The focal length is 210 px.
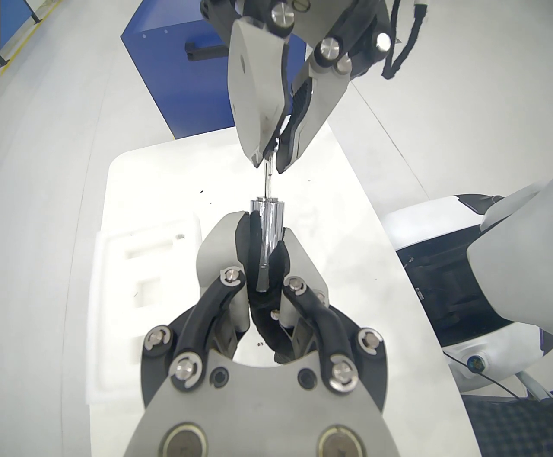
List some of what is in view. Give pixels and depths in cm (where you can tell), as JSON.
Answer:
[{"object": "white foam tray", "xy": [142, 268], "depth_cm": 38.3}, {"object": "lock", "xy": [271, 217], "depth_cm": 11.3}, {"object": "key", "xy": [268, 181]}, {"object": "blue cabinet", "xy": [173, 86], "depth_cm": 51.4}]

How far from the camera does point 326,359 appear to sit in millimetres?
61

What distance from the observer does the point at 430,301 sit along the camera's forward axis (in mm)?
658

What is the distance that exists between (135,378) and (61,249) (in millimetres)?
1274

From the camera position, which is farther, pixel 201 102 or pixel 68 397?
pixel 68 397

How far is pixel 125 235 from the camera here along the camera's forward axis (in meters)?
0.412

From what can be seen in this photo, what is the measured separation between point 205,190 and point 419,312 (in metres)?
0.491

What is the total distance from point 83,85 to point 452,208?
114.80 inches

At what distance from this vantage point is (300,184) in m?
0.476

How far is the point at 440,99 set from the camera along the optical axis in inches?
56.90

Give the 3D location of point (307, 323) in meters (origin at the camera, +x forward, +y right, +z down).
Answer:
(0.077, 0.016, 0.034)

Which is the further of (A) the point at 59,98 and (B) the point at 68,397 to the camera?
(A) the point at 59,98

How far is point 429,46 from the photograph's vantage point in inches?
69.02

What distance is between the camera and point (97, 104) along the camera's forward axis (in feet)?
5.400

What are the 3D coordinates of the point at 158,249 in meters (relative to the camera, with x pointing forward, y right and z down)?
(0.397, -0.206, 0.034)

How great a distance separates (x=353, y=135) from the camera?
133.9cm

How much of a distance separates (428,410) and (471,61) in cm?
278.8
